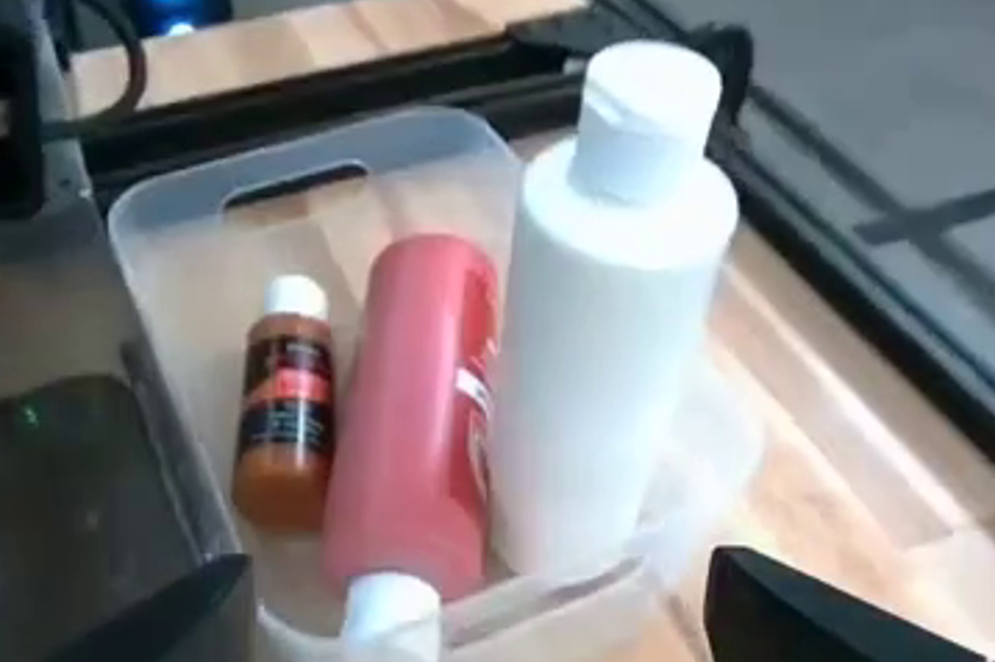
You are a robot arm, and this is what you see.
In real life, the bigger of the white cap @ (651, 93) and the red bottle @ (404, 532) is the red bottle.
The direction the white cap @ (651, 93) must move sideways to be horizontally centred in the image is left.
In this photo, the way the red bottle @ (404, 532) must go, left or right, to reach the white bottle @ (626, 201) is right.
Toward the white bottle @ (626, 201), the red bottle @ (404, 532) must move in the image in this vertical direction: up.
